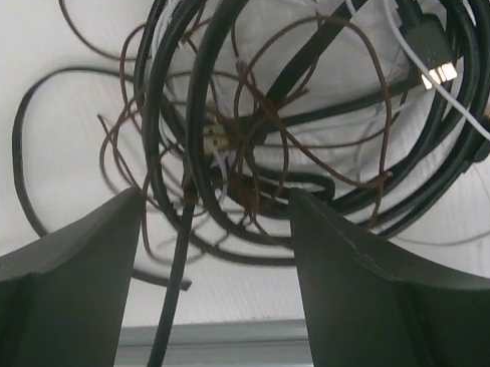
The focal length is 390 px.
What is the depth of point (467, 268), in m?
0.211
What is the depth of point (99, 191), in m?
0.260
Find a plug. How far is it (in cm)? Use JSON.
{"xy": [426, 37], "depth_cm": 16.4}
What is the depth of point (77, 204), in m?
0.269
